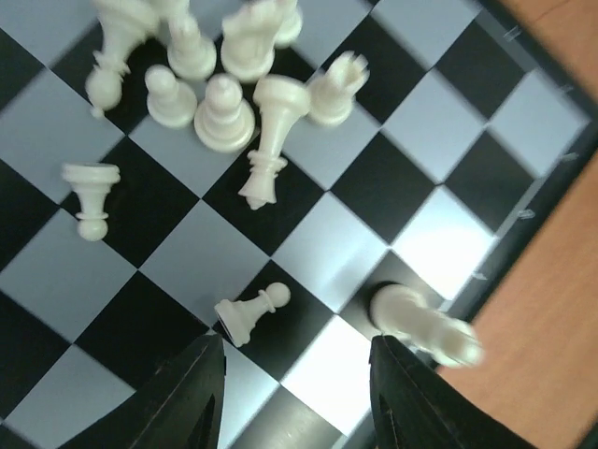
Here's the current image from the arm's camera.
Tell me the distance between the camera and pixel (548,187). Give it in inches.
=> 5.8 in
Estimate depth: pixel (36,316). Give it in inches.
=> 4.6 in
Let me check the distance from pixel (64,217) to pixel (548,187). Give it in inches.
=> 7.2 in
As seen in the photo, which lies farther from the camera: pixel (228,329) or pixel (486,322)?
=> pixel (486,322)
